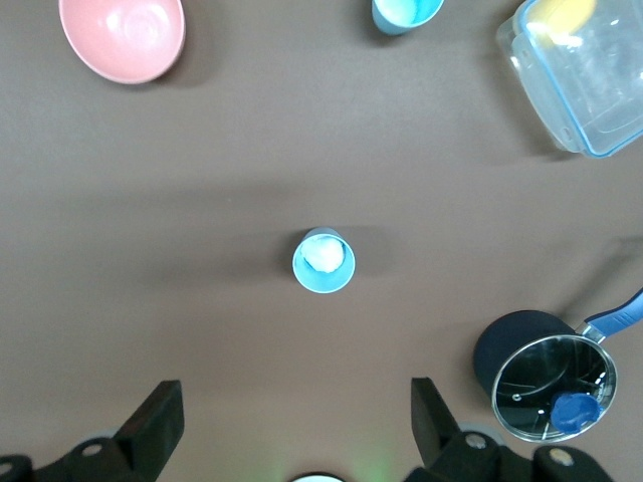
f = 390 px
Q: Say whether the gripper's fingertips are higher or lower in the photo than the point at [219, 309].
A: lower
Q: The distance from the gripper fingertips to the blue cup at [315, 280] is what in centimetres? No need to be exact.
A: 37
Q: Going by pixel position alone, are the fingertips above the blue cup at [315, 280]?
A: no
